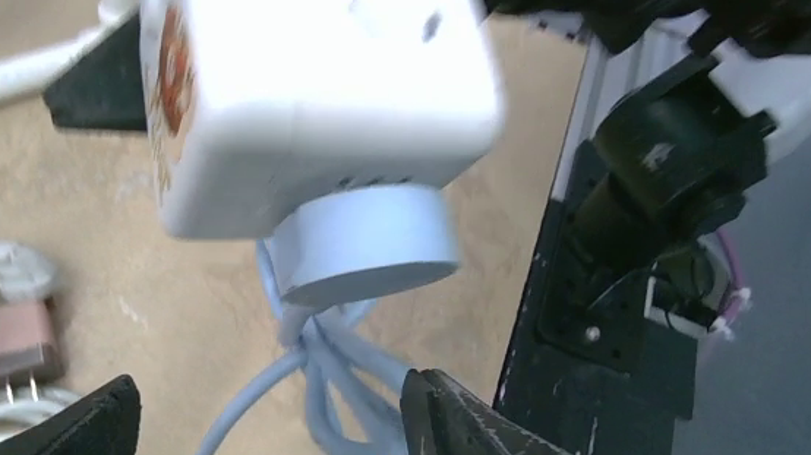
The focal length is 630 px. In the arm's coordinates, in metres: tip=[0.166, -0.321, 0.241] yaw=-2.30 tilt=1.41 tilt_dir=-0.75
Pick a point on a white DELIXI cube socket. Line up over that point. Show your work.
White DELIXI cube socket: at (321, 68)
Spot straight below the gripper: (282, 380)
Offset right in the image: about 0.001 m
Offset up in the image: about 0.024 m
Image right, in the arm's axes = (cos(yaw), sin(yaw)) = (cos(-2.30), sin(-2.30)) = (-0.666, -0.746)
Image up, in the arm's axes = (-sin(yaw), cos(yaw)) = (0.746, -0.666)
Move = offset right * image right + offset up * image up = 0.001 * (-0.666, -0.746) + 0.024 * (0.746, -0.666) = (0.017, -0.017) m
New position = tip + move = (0.166, -0.321) + (0.017, -0.017) = (0.183, -0.338) m
Length of the move = sqrt(0.017^2 + (-0.017)^2) = 0.024 m
Lined up before the move (within 0.02 m)? 0.024 >= 0.02, so no
